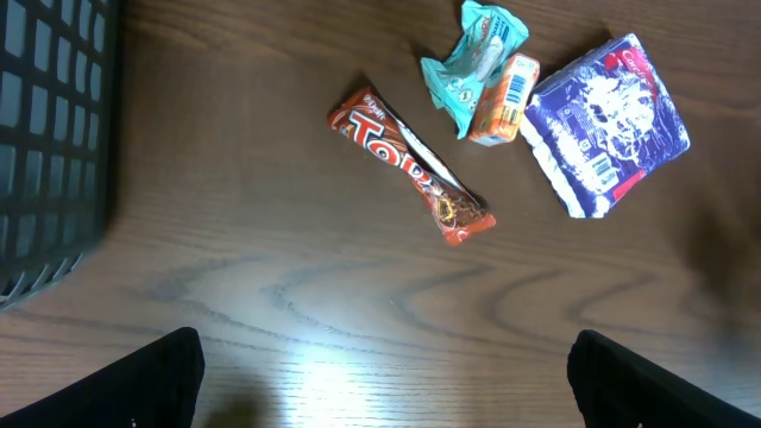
- what in-plane offset gets the end effector aligned with the small orange packet located at x=503, y=101 in the wrist cam view
- right: 10.3 cm and up: 1.4 cm
- Along the gripper's pointing direction, how far is the fingertip plane from the red chocolate bar located at x=363, y=119?
- 27.5 cm
- What's the forward offset of the teal packet located at x=458, y=77 from the fingertips along the tool axis?
- 27.8 cm
- Align with the purple snack bag located at x=603, y=131: left or right?
- right
- Do we move right or left to line up with the red chocolate bar located at x=363, y=119?
- left
- What is the lateral distance, with direction, from the gripper tips to the teal packet located at x=458, y=77?
- right: 6.5 cm
- Looking at the wrist camera feed, what's the up/down separation between the teal packet located at x=458, y=77 and the gripper's pointing line?
- up: 3.2 cm
- In the direction the gripper is pointing, how far off is the small orange packet located at x=503, y=101?
- 26.8 cm
